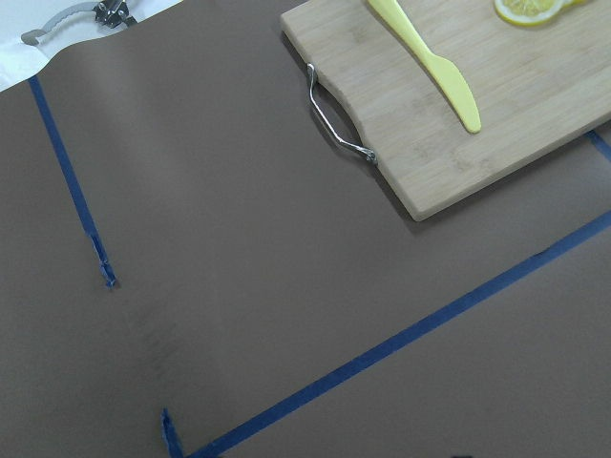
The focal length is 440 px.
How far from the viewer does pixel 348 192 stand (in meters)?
0.367

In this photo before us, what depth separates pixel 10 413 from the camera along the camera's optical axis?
1.092 ft

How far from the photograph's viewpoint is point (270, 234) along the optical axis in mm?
361

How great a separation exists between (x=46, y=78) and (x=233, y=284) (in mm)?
298

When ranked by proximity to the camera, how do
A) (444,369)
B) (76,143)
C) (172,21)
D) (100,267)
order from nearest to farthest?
(444,369) → (100,267) → (76,143) → (172,21)

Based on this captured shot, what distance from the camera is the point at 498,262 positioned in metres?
0.334

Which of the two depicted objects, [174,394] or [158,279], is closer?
[174,394]

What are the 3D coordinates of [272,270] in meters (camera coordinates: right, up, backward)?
(-0.026, -0.031, -0.351)

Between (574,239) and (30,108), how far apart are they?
499 millimetres

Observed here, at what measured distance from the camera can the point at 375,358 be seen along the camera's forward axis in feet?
1.051

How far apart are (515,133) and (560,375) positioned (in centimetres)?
18.4

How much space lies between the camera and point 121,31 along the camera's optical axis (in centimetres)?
45.7

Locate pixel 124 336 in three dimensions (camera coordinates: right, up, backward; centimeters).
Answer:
(-14.1, -8.1, -34.4)

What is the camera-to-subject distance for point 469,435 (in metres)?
0.297

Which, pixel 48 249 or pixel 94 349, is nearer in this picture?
pixel 94 349

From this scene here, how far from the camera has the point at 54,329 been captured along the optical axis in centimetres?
35.2

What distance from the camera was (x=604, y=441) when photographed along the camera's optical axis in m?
0.287

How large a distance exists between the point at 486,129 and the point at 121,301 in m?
0.323

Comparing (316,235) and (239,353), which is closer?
(239,353)

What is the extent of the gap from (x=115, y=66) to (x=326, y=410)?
1.240 ft

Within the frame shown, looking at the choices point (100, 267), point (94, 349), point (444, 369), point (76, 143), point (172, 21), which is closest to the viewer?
point (444, 369)

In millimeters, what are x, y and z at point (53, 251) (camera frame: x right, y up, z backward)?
(-214, -17, -376)

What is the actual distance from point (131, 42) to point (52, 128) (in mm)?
117
